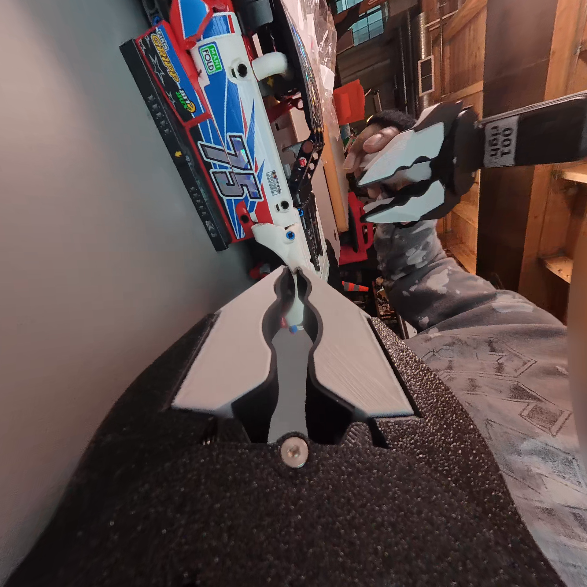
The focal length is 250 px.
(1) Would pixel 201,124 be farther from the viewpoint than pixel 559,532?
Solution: No
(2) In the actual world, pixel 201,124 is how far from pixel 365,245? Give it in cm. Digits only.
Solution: 127.0
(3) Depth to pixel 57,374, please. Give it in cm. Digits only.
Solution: 6.9
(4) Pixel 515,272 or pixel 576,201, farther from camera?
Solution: pixel 515,272
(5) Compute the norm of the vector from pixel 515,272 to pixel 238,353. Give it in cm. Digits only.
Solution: 505.0
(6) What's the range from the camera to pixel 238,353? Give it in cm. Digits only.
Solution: 7.9
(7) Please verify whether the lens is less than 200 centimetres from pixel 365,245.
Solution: Yes
